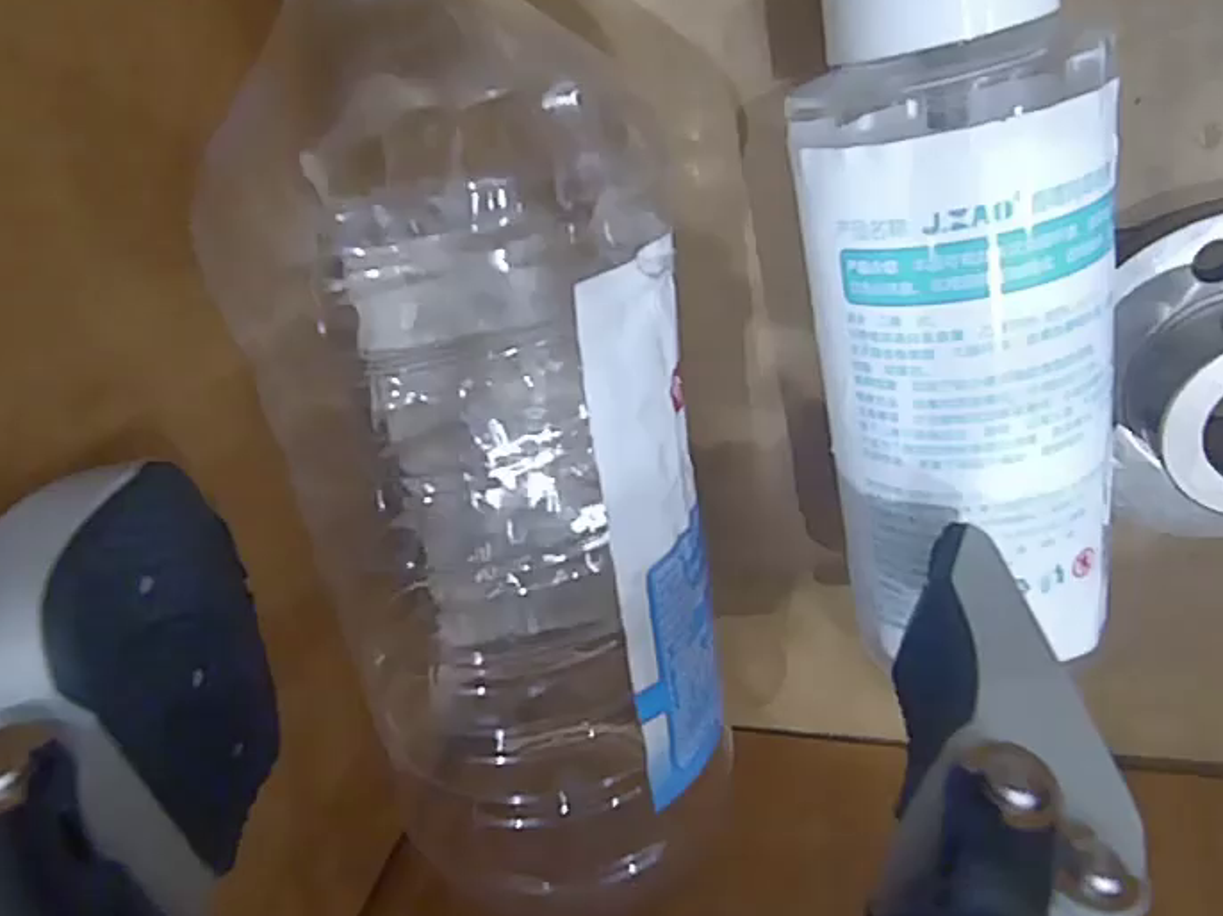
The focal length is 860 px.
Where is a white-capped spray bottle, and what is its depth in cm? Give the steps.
Location: (954, 147)
Endpoints: (788, 121), (1115, 121)
Span in pixels = 1115 − 788 = 327 px
Real span ≈ 4.1 cm
Distance = focal length × real span / span in pixels = 860 × 4.1 / 327 = 10.8 cm
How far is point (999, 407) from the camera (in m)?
0.121
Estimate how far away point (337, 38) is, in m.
0.104
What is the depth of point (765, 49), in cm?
13.7
